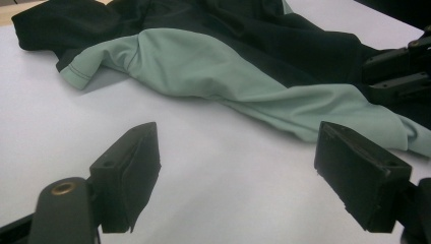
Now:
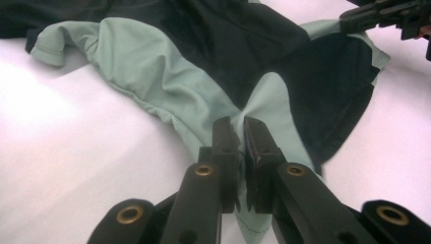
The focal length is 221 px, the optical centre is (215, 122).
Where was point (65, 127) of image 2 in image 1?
[64, 155]
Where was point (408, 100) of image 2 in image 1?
out of view
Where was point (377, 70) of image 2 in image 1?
out of view
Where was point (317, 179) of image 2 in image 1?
on the gripper
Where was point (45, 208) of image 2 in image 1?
out of view
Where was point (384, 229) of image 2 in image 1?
on the gripper
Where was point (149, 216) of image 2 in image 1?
on the gripper
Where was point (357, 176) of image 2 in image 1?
out of view
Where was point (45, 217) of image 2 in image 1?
out of view
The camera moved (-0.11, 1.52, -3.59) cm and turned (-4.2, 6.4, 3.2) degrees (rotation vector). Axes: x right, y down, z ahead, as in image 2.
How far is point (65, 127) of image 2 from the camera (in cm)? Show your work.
In image 1: (64, 155)
Lens distortion: small
Corrected for the turn = (64, 155) rotated by (4.2, -6.4, -3.2) degrees = (28, 150)
Parallax in x = 28 - 65 = -37 px
Pixels from centre = 28 - 215 = -187 px
Depth = (focal length * move right - pixels from centre * move ahead) / parallax = (221 * (-0.11) - (-187) * (-3.59)) / (-37) = (-24.31 - 671.33) / (-37) = -695.64 / (-37) = 18.8 cm
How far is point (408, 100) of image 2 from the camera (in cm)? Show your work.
In image 1: out of view, so can't triangulate
Depth by eye ≈ 29.9 cm
